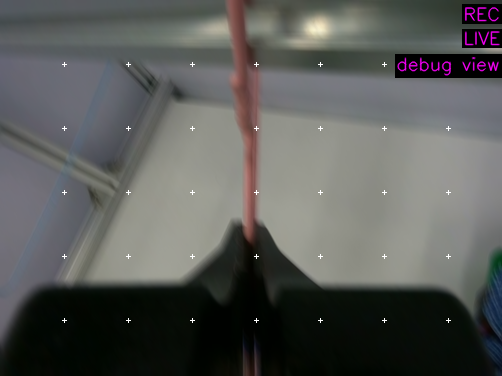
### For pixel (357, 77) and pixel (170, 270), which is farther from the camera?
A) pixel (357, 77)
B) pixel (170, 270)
B

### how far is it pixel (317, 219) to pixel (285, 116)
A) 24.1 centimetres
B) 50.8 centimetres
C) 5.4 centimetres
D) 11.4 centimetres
A

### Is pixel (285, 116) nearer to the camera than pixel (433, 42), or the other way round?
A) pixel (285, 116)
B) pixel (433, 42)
B

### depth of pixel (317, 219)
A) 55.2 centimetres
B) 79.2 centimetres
A

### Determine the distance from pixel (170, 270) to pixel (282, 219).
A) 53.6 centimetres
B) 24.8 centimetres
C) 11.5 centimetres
B

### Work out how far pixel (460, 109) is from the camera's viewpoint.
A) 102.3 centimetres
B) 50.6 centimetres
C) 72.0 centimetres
B

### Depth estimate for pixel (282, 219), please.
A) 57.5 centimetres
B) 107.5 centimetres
A

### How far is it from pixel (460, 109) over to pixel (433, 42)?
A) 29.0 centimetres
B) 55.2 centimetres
B

